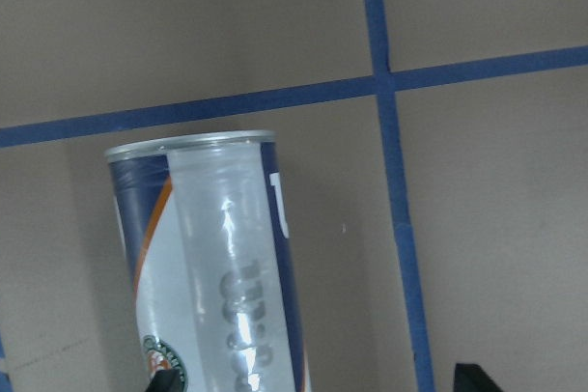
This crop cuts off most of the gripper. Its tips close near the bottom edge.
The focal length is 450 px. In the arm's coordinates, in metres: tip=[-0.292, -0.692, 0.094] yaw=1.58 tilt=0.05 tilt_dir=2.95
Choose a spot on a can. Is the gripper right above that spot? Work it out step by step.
Can: at (205, 232)
Where the gripper would land: (307, 343)
Error right in the picture ≈ -0.041 m
Error up in the picture ≈ 0.052 m
Picture right, in the arm's axes = (cos(yaw), sin(yaw)) = (cos(1.58), sin(1.58)) = (-0.009, 1.000)
Picture up, in the arm's axes = (-sin(yaw), cos(yaw)) = (-1.000, -0.009)
Move = error right × picture right + error up × picture up = -0.041 × (-0.009, 1.000) + 0.052 × (-1.000, -0.009) = (-0.052, -0.041) m
New position = tip + move = (-0.292, -0.692) + (-0.052, -0.041) = (-0.344, -0.733) m
Length of the move = √((-0.052)² + (-0.041)²) = 0.066 m
Lined up (within 0.02 m)? 0.066 ≥ 0.02, so no
